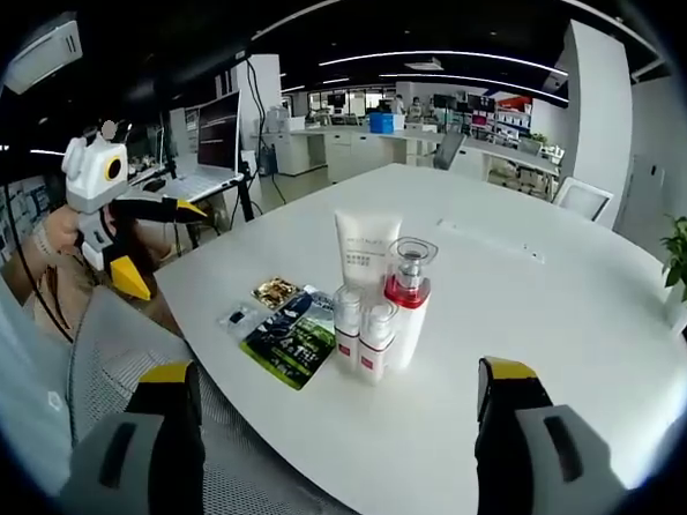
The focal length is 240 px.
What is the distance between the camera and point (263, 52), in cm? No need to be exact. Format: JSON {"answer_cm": 322}
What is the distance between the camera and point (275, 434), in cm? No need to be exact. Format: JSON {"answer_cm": 20}
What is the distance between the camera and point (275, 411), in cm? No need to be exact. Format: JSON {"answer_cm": 23}
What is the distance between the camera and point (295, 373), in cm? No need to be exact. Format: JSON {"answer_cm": 27}
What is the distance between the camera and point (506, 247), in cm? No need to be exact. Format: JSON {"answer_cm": 48}
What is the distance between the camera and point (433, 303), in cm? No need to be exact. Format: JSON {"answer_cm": 36}
